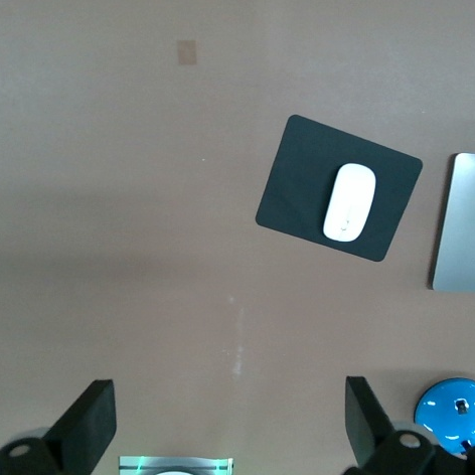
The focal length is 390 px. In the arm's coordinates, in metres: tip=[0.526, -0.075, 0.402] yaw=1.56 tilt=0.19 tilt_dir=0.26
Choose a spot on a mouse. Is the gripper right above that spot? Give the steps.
Mouse: pixel (355, 183)
Spot straight below the gripper: (234, 203)
Gap right in the picture ≈ 0.171 m
Gap up in the picture ≈ 0.027 m
Picture right, in the arm's axes = (cos(yaw), sin(yaw)) = (cos(1.56), sin(1.56)) = (0.011, 1.000)
Picture up, in the arm's axes = (-sin(yaw), cos(yaw)) = (-1.000, 0.011)
Move = gap right × picture right + gap up × picture up = 0.171 × (0.011, 1.000) + 0.027 × (-1.000, 0.011) = (-0.025, 0.171) m
Target = tip + move = (0.526, -0.075) + (-0.025, 0.171) = (0.501, 0.096) m
Length of the move = √((-0.025)² + 0.171²) = 0.173 m
Lined up (within 0.02 m)? 0.173 ≥ 0.02, so no
